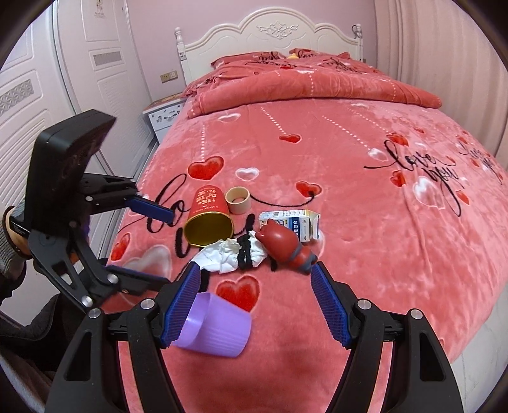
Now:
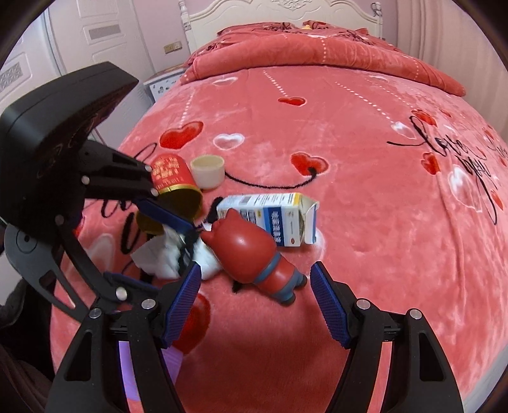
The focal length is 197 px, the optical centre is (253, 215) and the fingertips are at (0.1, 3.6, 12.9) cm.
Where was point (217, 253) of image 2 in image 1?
[265, 245]
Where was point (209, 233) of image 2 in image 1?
[259, 234]
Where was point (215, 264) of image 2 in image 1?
[262, 255]
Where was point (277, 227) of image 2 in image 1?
[296, 229]
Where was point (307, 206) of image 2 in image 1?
[313, 216]
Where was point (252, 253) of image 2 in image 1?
[286, 242]
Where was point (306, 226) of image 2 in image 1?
[313, 229]
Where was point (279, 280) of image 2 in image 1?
[303, 258]
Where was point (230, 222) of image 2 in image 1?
[271, 226]
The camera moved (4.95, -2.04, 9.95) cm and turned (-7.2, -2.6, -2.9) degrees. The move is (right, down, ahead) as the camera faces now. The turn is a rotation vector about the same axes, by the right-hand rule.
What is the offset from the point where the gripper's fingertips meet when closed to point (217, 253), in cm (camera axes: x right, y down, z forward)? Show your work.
Same point in image 1: (265, 245)
Lens distortion: small
Without the rotation = (265, 245) rotated by (7.2, 2.6, 2.9) degrees = (273, 221)
Parallax in x = 273 − 217 = 56 px
Pixels from centre = 273 − 253 = 20 px
Depth = (focal length × move right − pixels from centre × move ahead) / parallax = (197 × 4.95 − 20 × 9.95) / 56 = (975.15 − 199) / 56 = 776.15 / 56 = 13.9 cm
Right of the camera = (x − centre x) × depth / focal length = (217 − 253) × 13.9 / 197 = -2.5 cm
Down from the camera = (y − centre y) × depth / focal length = (253 − 215) × 13.9 / 197 = 2.7 cm
From the fingertips = (right, down, depth) − fingertips = (-2.5, 2.7, 13.9) − (0.1, 3.6, 12.9) = (-2.6, -0.9, 1.0) cm
Between the fingers? maybe
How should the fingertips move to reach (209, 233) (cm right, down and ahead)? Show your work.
Same point in image 1: (259, 234)
Lens distortion: small
Without the rotation = (259, 234) rotated by (7.2, 2.6, 2.9) degrees = (268, 210)
Parallax in x = 268 − 209 = 59 px
Pixels from centre = 268 − 253 = 15 px
Depth = (focal length × move right − pixels from centre × move ahead) / parallax = (197 × 4.95 − 15 × 9.95) / 59 = (975.15 − 149.25) / 59 = 825.9 / 59 = 14.0 cm
Right of the camera = (x − centre x) × depth / focal length = (209 − 253) × 14.0 / 197 = -3.1 cm
Down from the camera = (y − centre y) × depth / focal length = (233 − 215) × 14.0 / 197 = 1.3 cm
From the fingertips = (right, down, depth) − fingertips = (-3.1, 1.3, 14.0) − (0.1, 3.6, 12.9) = (-3.2, -2.3, 1.1) cm
Between the fingers? no
